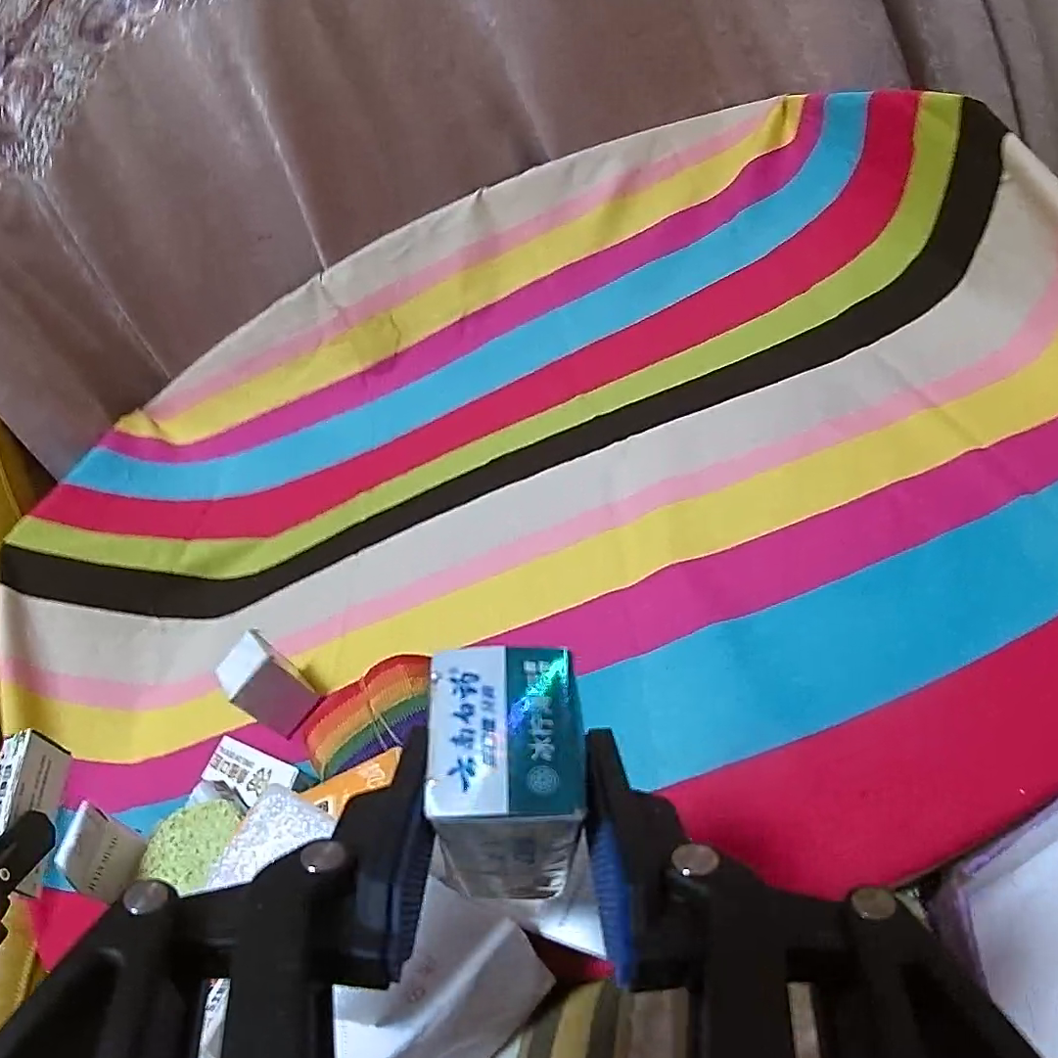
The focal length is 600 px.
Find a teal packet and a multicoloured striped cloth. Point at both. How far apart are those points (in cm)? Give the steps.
Teal packet: at (506, 743), depth ≈ 9.2 cm
Multicoloured striped cloth: at (800, 411), depth ≈ 31.7 cm
Gap in the image plane ≈ 21.4 cm
Depth gap = 31.7 - 9.2 = 22.5 cm
Total distance = √(gap in the image plane² + depth gap²) = √(21.4² + 22.5²) = 31.1 cm
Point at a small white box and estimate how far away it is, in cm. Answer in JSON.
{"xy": [256, 676], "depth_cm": 29.6}
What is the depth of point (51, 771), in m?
0.186
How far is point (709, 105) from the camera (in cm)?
44.4
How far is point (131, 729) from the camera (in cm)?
38.8
